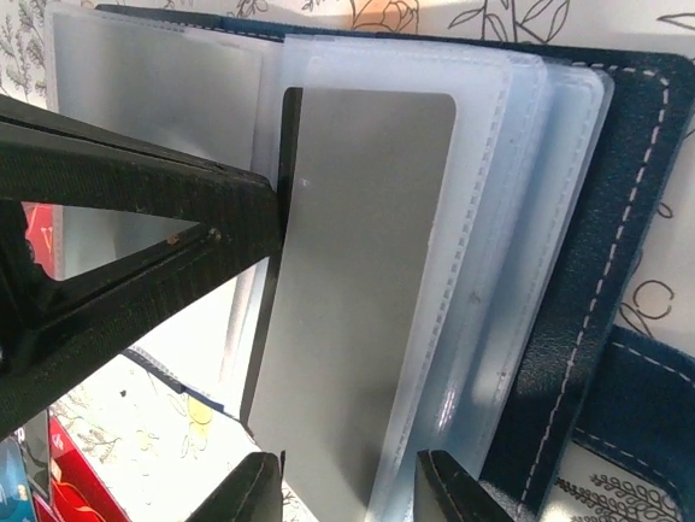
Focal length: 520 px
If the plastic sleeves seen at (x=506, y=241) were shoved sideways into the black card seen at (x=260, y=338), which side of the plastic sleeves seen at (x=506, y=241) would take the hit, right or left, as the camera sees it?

left

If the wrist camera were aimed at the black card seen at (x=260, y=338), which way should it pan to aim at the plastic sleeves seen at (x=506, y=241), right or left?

right

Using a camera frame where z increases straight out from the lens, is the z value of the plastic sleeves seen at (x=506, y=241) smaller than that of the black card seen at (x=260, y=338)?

yes

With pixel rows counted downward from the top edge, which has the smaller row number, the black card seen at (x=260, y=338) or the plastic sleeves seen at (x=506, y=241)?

the plastic sleeves

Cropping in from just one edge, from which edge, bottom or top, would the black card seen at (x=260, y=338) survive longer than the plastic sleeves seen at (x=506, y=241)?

top

